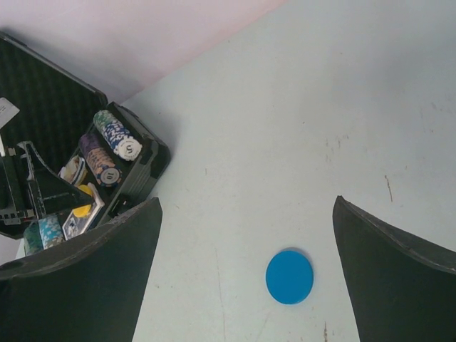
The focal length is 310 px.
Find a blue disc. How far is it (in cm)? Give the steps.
Pixel: (289, 273)
Edges: (289, 250), (289, 303)
Size in pixels = 303 − 250 = 53 px
Physical size ≈ 4.9 cm
Depth = focal length × physical size / size in pixels = 310 × 4.9 / 53 = 28.7 cm
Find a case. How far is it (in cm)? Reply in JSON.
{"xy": [6, 71], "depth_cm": 52.3}
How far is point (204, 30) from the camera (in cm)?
51.0
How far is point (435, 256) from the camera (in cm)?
8.0
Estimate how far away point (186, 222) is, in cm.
41.6
